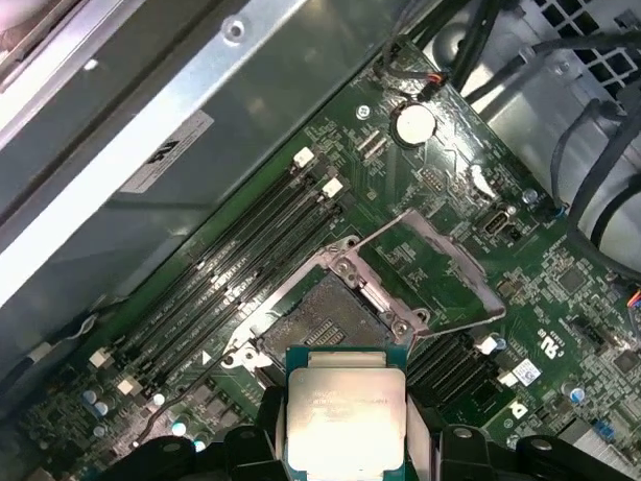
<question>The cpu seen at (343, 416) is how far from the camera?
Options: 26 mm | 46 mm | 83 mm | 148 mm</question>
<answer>148 mm</answer>
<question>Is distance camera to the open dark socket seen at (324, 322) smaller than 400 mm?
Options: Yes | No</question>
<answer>Yes</answer>
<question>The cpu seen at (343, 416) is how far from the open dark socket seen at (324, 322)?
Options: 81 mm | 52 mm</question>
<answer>81 mm</answer>
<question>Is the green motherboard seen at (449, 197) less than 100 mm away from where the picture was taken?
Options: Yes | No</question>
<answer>No</answer>
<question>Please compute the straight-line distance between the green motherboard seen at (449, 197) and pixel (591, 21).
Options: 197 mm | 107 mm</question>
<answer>107 mm</answer>
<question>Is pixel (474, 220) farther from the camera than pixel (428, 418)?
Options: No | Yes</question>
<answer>Yes</answer>
